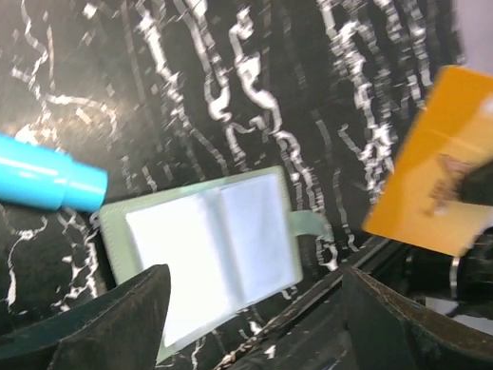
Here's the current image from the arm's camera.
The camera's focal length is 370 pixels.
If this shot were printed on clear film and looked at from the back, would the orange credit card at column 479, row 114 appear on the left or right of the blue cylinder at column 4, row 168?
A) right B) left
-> B
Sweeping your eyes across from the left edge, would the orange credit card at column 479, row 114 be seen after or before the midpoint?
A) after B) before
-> A
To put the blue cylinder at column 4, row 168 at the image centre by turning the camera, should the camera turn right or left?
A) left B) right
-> A
